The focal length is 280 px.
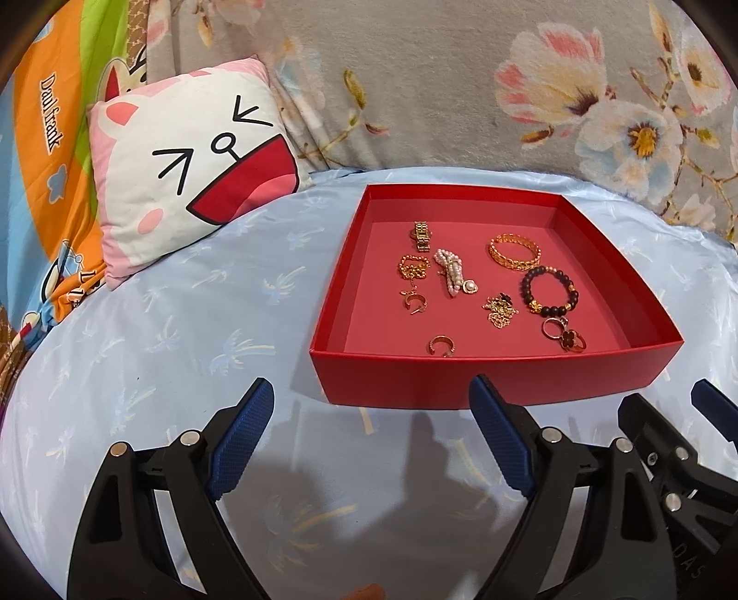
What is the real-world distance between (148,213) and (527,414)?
1.395ft

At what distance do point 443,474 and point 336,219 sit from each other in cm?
30.0

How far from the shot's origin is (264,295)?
242 millimetres

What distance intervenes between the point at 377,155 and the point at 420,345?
37.4cm

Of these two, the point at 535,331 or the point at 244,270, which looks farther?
the point at 244,270

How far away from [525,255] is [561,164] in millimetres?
238

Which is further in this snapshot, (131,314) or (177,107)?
(177,107)

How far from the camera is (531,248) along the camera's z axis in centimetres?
26.5

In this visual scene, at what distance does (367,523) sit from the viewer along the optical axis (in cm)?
10.2

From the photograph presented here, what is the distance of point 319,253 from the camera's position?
29.0cm

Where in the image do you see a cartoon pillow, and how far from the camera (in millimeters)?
(185, 166), 289 millimeters

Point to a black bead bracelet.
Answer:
(549, 291)

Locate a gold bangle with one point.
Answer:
(514,252)

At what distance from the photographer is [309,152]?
1.572 feet

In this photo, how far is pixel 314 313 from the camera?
21.9 centimetres

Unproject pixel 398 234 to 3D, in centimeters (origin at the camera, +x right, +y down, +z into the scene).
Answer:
(3.2, -7.1, 30.3)

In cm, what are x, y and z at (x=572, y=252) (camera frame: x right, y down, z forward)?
(22.9, -5.3, 25.8)

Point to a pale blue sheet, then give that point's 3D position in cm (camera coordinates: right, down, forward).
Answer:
[185,333], at (-16.0, 2.9, 20.8)

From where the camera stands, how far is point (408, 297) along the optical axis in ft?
0.721

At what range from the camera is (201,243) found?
1.129ft

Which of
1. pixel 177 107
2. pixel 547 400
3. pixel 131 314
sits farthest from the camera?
pixel 177 107
